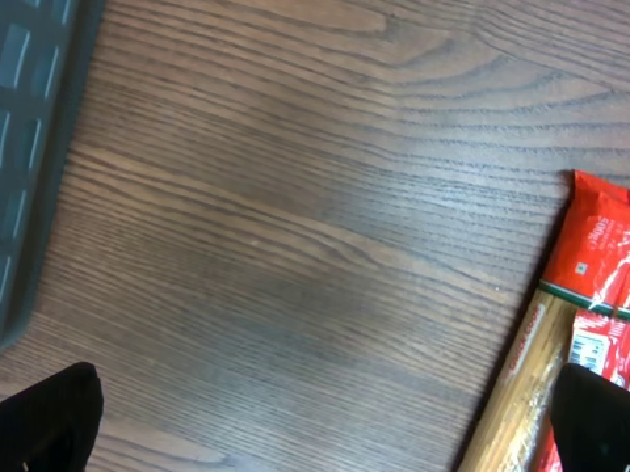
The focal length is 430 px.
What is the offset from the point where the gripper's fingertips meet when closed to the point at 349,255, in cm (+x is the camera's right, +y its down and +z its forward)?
(2.0, -2.3, 16.0)

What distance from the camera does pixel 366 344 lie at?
0.849 ft

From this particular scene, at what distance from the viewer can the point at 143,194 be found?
261 mm

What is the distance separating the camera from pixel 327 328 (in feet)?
0.853

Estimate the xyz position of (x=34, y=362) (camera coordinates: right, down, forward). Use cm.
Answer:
(-18.3, 8.3, 27.8)

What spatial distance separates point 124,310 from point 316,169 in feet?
0.491

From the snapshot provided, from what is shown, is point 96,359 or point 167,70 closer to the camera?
point 167,70

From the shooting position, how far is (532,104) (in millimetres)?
238

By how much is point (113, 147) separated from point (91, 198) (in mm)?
35

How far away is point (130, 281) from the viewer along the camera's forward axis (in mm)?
267

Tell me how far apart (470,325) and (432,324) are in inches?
0.89

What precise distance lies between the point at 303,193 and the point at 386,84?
0.078m

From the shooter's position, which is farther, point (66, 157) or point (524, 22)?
point (66, 157)

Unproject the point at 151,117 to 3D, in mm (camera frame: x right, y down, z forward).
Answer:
(-98, -71, 257)

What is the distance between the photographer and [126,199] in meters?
0.263

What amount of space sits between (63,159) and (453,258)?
0.243 metres

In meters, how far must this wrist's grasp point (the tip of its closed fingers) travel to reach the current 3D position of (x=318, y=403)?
0.184

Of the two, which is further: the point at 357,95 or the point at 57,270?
the point at 57,270

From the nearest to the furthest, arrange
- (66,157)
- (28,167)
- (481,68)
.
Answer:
(28,167) → (481,68) → (66,157)

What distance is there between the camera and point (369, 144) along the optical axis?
248mm

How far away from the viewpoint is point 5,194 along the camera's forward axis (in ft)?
0.674

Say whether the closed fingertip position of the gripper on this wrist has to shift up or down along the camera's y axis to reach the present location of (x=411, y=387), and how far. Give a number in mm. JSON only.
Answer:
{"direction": "down", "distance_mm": 59}

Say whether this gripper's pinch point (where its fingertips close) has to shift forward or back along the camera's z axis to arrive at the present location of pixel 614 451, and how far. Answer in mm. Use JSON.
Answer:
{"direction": "back", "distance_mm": 23}

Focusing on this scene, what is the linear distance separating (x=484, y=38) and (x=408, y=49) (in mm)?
43

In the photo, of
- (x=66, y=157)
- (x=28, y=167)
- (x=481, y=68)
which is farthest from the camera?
(x=66, y=157)

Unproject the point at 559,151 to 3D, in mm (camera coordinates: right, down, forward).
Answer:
(139, -48, 239)

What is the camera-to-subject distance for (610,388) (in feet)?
0.253
